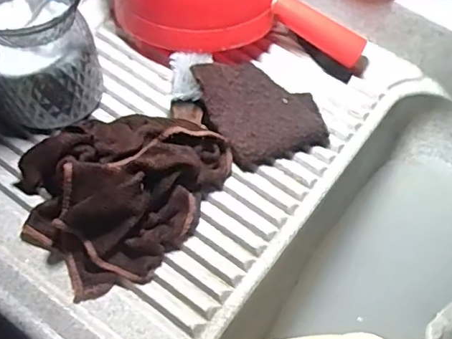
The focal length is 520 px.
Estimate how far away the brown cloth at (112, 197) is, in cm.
45.8
